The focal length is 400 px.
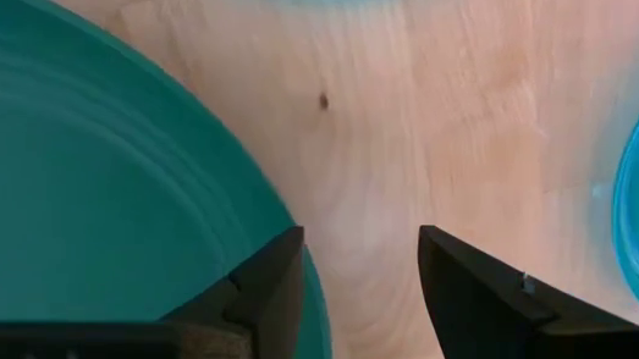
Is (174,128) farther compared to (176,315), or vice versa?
(174,128)

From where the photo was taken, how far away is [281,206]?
15.3 cm

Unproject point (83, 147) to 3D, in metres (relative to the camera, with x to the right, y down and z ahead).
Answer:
(-0.081, -0.011, 0.135)

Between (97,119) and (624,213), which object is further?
(624,213)

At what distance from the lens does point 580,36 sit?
15.0 cm

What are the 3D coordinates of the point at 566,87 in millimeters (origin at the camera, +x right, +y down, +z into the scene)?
(98, -37, 155)

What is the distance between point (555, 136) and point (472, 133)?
0.04 metres

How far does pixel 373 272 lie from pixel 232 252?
5.9cm

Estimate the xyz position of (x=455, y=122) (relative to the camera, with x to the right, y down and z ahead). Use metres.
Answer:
(0.053, -0.022, 0.153)

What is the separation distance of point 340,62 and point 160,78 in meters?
0.06

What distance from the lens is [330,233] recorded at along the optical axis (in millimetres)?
159

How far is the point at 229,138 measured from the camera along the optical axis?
0.14m

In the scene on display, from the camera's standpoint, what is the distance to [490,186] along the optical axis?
0.16 m

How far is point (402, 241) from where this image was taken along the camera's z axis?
165mm

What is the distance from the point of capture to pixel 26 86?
129 millimetres

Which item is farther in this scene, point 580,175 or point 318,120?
point 580,175

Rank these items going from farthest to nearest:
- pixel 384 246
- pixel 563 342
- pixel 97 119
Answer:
1. pixel 384 246
2. pixel 97 119
3. pixel 563 342

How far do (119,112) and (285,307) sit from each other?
97 millimetres

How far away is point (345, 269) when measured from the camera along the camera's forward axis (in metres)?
0.17

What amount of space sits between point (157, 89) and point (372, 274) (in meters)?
0.11

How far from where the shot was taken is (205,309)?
62mm

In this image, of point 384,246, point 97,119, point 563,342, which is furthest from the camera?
point 384,246

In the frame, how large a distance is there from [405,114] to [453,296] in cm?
8.3
